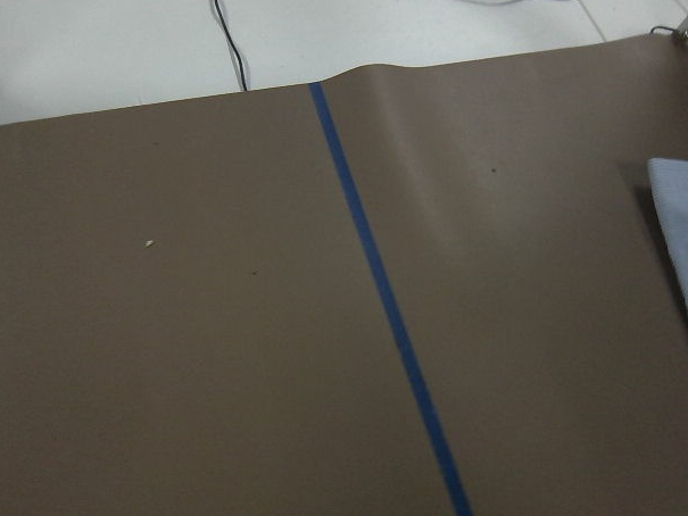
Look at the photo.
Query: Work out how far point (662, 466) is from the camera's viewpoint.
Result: 33.6 cm
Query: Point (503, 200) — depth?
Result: 41.6 cm
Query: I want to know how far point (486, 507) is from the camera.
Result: 31.9 cm
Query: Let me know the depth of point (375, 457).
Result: 32.7 cm
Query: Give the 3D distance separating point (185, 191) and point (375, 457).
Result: 23.3 cm
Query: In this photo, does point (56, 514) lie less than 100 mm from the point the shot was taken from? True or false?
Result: False
